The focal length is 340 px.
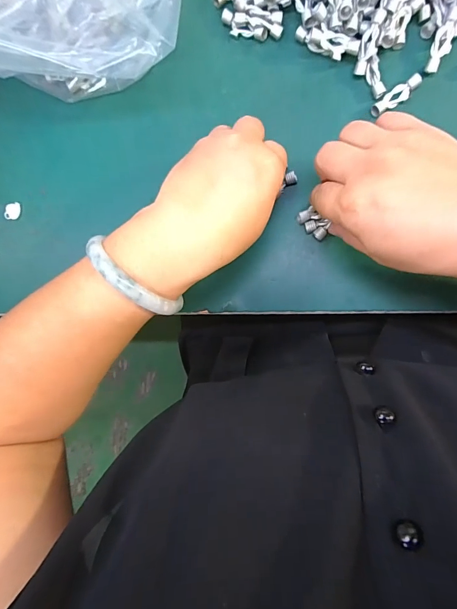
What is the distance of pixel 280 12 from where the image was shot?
0.264m

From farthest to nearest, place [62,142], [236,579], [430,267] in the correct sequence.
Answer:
[62,142]
[430,267]
[236,579]

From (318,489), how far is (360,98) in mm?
274

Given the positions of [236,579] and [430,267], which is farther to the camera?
[430,267]

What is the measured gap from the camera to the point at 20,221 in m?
0.316

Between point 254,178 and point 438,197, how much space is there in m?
0.097

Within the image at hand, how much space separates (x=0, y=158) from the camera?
0.316 meters

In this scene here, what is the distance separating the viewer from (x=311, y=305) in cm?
27.6

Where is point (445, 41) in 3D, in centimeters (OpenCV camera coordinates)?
(15.3, -18.4, 24.1)

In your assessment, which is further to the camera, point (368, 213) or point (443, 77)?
point (443, 77)

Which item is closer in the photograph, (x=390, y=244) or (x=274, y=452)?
(x=274, y=452)

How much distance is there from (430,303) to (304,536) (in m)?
0.207

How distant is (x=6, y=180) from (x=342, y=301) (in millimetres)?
315

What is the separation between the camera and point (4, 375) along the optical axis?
19.6 centimetres

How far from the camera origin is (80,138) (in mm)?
304

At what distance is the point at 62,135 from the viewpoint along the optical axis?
305mm

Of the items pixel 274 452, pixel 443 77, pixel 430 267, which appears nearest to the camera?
pixel 274 452

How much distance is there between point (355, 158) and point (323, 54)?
12.4cm

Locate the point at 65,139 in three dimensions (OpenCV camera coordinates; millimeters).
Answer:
(-141, -143, 305)

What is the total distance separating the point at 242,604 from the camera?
12.4cm

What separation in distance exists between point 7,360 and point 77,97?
0.768ft

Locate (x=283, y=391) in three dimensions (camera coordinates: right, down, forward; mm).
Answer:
(34, 52, 199)

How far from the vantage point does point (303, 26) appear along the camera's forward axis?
0.259 meters
